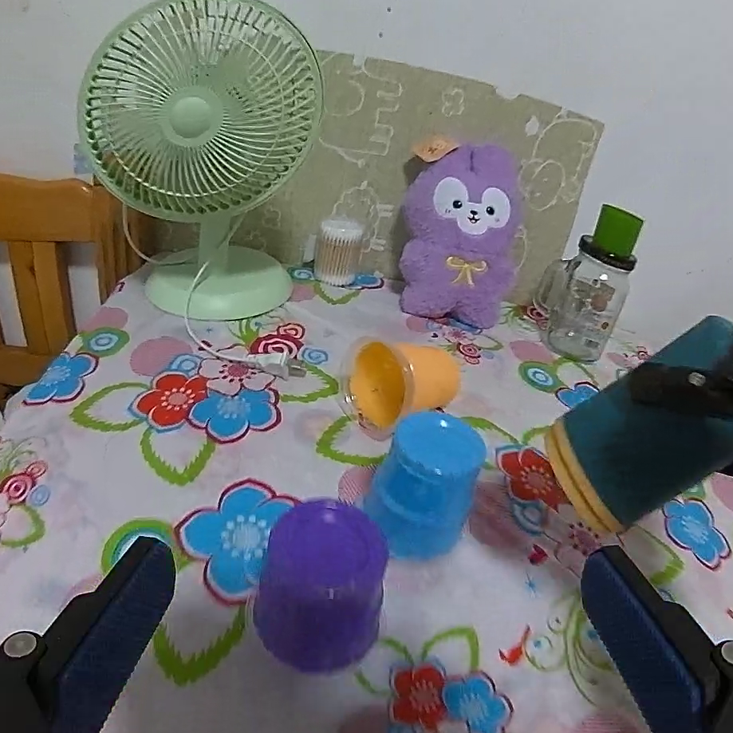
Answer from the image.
If the ratio of the length of the purple plush toy located at (460,206) to the length of the blue cup located at (425,479) were reported as less than 1, would that be an error? Return JSON.
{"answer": "yes"}
If your eyes travel up the frame, which of the cotton-swab jar located at (340,238) or the purple cup located at (319,602) is the final one they meet? Return JSON.
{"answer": "the cotton-swab jar"}
After applying np.flipud to the image, which would appear higher, the purple plush toy located at (460,206) or the purple cup located at (319,602)? Return JSON.
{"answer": "the purple cup"}
Would the gripper need to open less wide for the blue cup located at (425,479) than for the purple plush toy located at (460,206)? Return JSON.
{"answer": "yes"}
If a robot asked for the rightmost of the purple cup located at (319,602) and the purple plush toy located at (460,206) picked the purple cup located at (319,602), did it make a mistake? Return JSON.
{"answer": "yes"}
